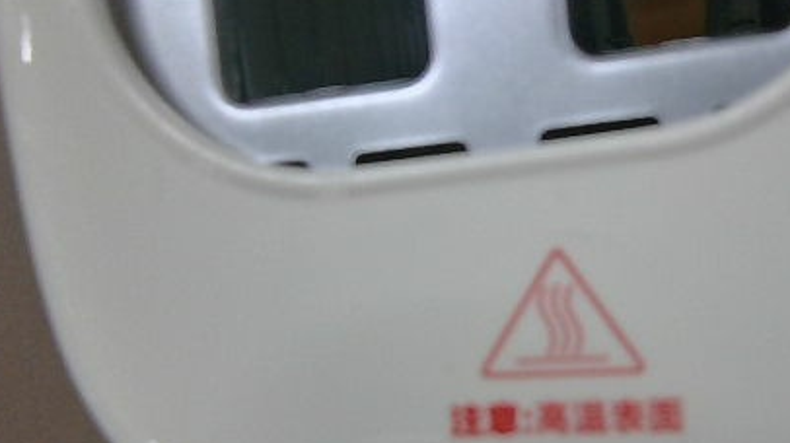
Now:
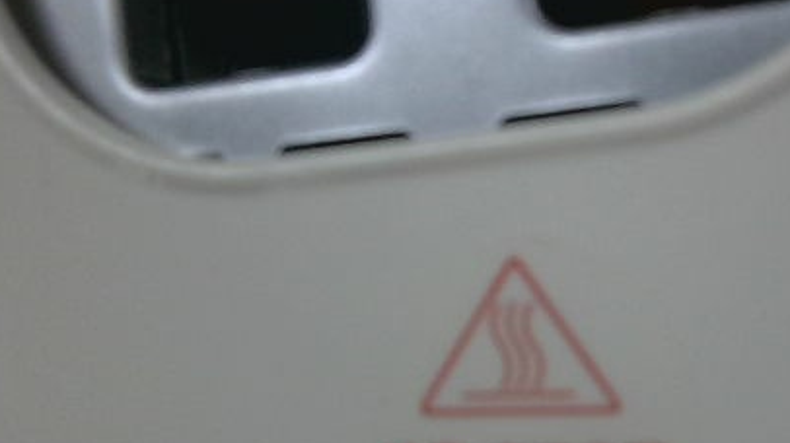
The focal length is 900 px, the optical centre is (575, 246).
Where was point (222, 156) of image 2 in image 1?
[307, 164]
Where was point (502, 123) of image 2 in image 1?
[543, 134]
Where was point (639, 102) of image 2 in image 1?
[656, 118]
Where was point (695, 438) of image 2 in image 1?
[705, 392]
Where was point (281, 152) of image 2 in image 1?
[356, 160]
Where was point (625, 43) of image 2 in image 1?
[645, 71]
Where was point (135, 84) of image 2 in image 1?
[227, 100]
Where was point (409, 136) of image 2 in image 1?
[466, 148]
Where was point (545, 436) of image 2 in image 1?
[584, 392]
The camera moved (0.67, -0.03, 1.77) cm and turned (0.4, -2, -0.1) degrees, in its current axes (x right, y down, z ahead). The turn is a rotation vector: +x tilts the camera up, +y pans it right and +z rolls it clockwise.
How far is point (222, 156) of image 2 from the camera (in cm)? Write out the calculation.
Match in image 1: (307, 164)
Lens distortion: small
Corrected for the turn = (307, 164) rotated by (-0.4, 2, 0.1) degrees = (341, 171)
Shift in x = 341 - 222 = 119 px
Pixels from centre = 341 - 575 = -234 px
Depth = (focal length * move right - pixels from centre * move ahead) / shift = (900 * 0.67 - (-234) * 1.77) / 119 = (603 - (-414.18)) / 119 = 1017.18 / 119 = 8.5 cm
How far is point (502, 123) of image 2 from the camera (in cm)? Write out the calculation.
Match in image 1: (543, 134)
Lens distortion: small
Corrected for the turn = (543, 134) rotated by (-0.4, 2, 0.1) degrees = (575, 140)
Shift in x = 575 - 502 = 73 px
Pixels from centre = 575 - 575 = 0 px
Depth = (focal length * move right - pixels from centre * move ahead) / shift = (900 * 0.67 - 0 * 1.77) / 73 = (603 - 0) / 73 = 603 / 73 = 8.3 cm
